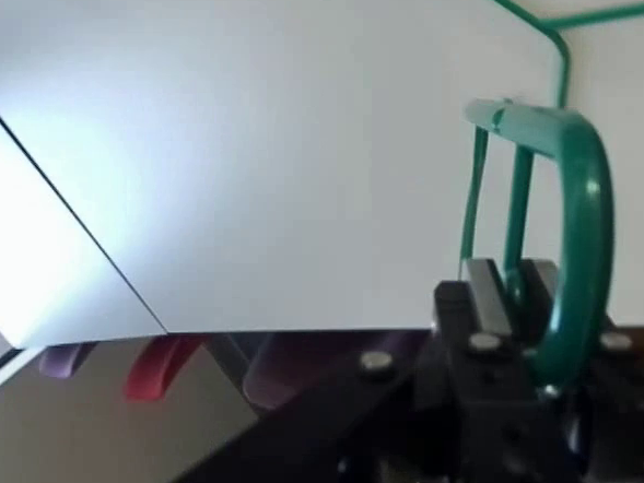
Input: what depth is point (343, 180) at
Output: 0.97 m
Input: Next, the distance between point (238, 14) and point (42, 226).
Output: 1.14 m
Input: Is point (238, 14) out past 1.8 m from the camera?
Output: no
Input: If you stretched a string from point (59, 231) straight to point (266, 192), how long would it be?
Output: 0.86 m
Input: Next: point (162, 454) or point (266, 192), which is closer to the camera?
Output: point (266, 192)
